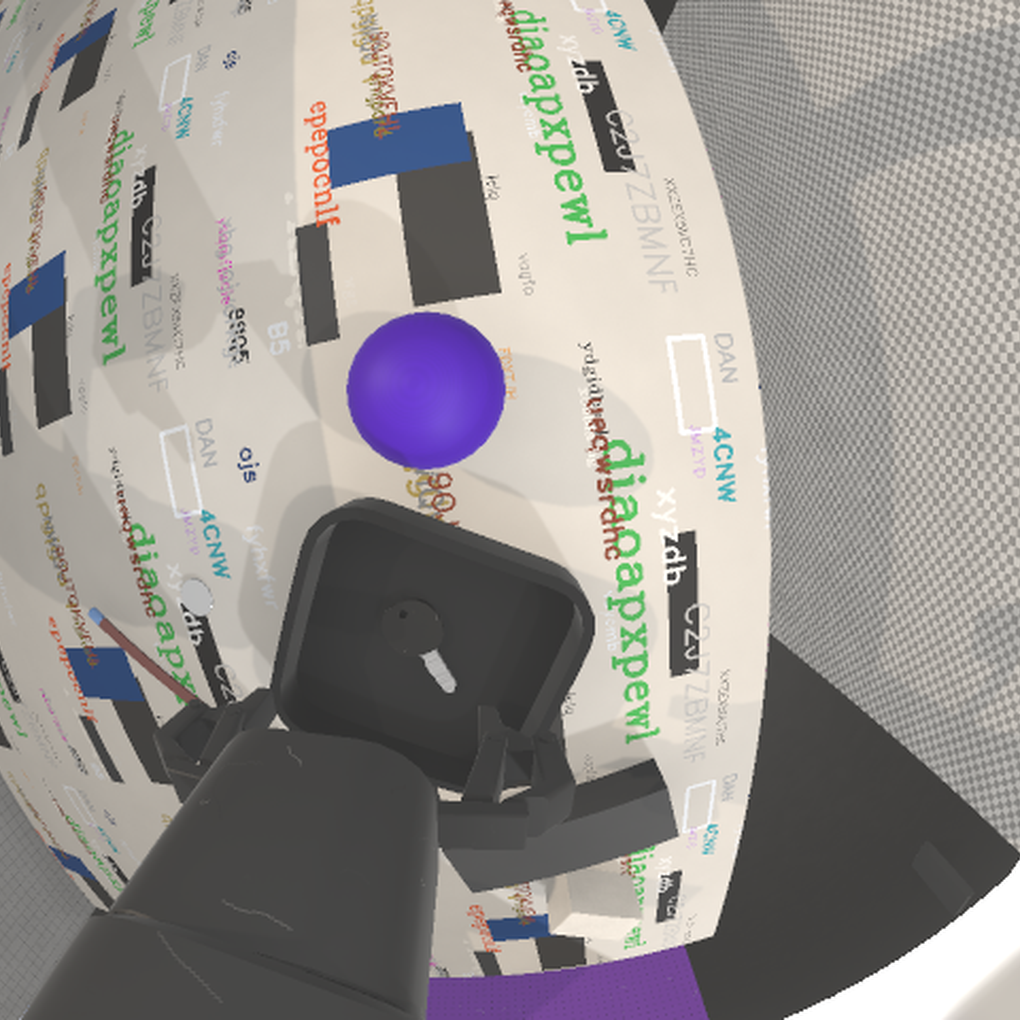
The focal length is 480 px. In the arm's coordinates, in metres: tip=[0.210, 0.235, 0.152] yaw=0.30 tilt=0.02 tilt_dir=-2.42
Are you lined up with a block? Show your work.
Block: at (587, 836)
Where the gripper would land: (400, 644)
Error right in the picture: about 0.095 m
Error up in the picture: about -0.105 m
Picture right, in the arm's axes = (cos(yaw), sin(yaw)) = (cos(0.30), sin(0.30)) = (0.955, 0.296)
Picture up, in the arm's axes = (-sin(yaw), cos(yaw)) = (-0.296, 0.955)
Move = error right * picture right + error up * picture up = 0.095 * (0.955, 0.296) + (-0.105) * (-0.296, 0.955) = (0.122, -0.072) m
Goal = tip + move = (0.210, 0.235) + (0.122, -0.072) = (0.332, 0.163) m
Length of the move = sqrt(0.122^2 + (-0.072)^2) = 0.142 m
Lined up (within 0.02 m)? 0.142 >= 0.02, so no
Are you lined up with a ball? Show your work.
Ball: at (426, 389)
Where the gripper would land: (400, 644)
Error right in the picture: about 0.018 m
Error up in the picture: about 0.106 m
Picture right, in the arm's axes = (cos(yaw), sin(yaw)) = (cos(0.30), sin(0.30)) = (0.955, 0.296)
Picture up, in the arm's axes = (-sin(yaw), cos(yaw)) = (-0.296, 0.955)
Move = error right * picture right + error up * picture up = 0.018 * (0.955, 0.296) + 0.106 * (-0.296, 0.955) = (-0.014, 0.107) m
Goal = tip + move = (0.210, 0.235) + (-0.014, 0.107) = (0.196, 0.342) m
Length of the move = sqrt((-0.014)^2 + 0.107^2) = 0.108 m
Lined up (within 0.02 m)? 0.108 >= 0.02, so no
